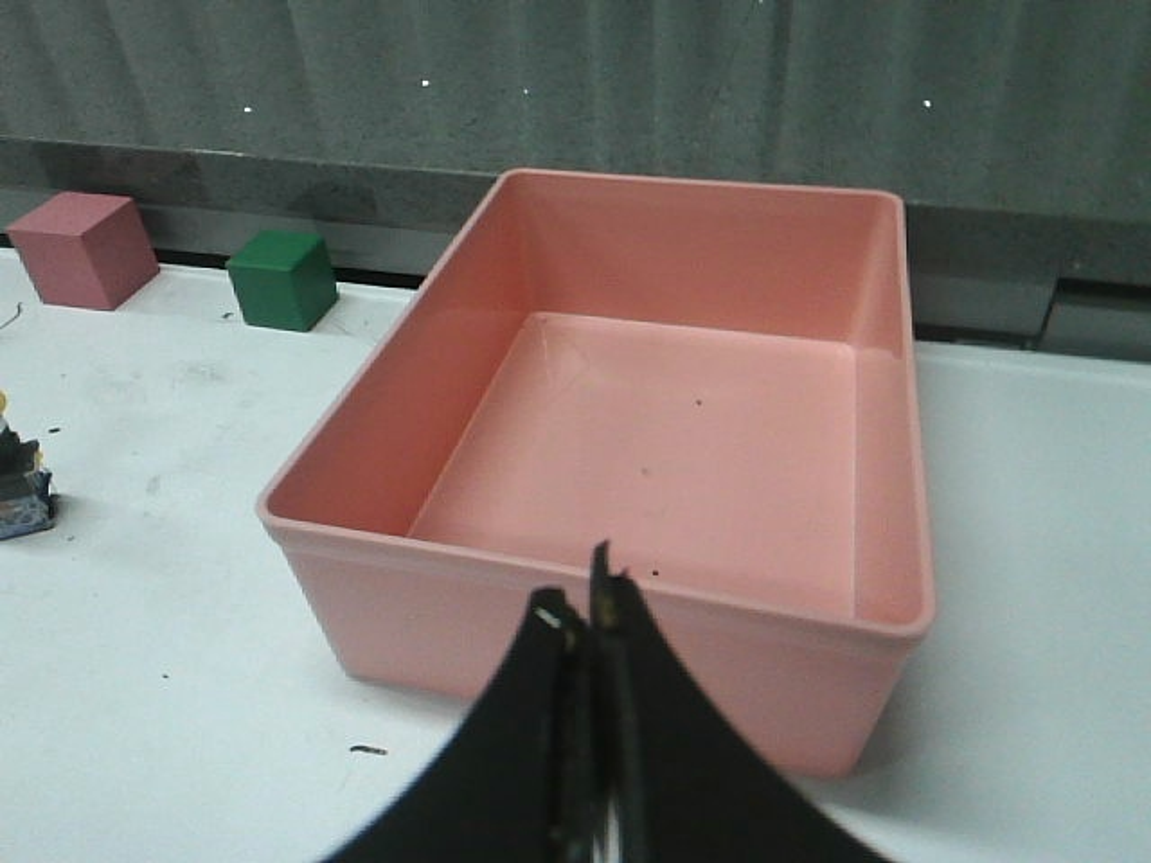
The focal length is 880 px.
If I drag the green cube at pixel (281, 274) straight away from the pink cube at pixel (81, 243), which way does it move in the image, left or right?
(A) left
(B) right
(B)
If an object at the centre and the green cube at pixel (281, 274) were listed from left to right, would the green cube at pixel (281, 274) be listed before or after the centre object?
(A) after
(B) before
(B)
